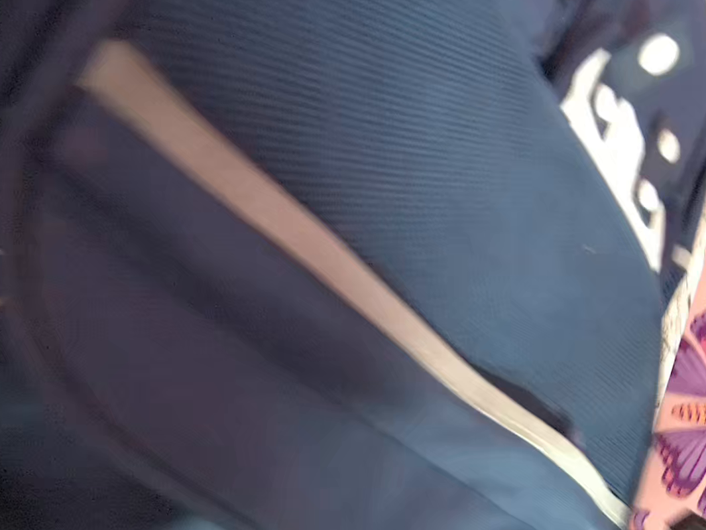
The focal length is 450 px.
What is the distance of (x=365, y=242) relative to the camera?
11.1 centimetres

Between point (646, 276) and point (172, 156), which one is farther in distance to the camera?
point (646, 276)

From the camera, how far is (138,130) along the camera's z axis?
0.08 meters

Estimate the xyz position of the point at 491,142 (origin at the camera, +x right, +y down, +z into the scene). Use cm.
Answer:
(4.1, -3.3, 13.2)

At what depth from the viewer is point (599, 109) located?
0.602 ft

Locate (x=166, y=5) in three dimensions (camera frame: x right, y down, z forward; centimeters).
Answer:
(-3.1, -4.1, 8.2)

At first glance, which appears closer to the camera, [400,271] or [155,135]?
[155,135]

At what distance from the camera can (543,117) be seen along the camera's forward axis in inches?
5.71

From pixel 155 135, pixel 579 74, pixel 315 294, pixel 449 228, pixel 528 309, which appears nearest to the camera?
pixel 155 135

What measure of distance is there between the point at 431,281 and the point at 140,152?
3.01 inches

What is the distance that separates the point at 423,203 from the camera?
0.392 ft

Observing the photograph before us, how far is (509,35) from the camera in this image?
0.441 feet

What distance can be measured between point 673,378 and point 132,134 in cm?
76.7

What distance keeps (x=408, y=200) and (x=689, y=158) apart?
8.88 inches

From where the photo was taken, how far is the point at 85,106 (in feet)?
0.25

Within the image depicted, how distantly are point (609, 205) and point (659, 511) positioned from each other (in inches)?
24.83

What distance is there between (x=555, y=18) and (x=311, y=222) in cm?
12.1

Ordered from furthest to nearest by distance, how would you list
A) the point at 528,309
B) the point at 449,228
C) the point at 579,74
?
the point at 579,74, the point at 528,309, the point at 449,228

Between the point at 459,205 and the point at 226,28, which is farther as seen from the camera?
the point at 459,205

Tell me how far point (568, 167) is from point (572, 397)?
83 millimetres

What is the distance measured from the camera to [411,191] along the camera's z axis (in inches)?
4.61

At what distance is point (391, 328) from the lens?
0.12 meters

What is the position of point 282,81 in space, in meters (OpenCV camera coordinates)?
(-0.014, -0.034, 0.095)
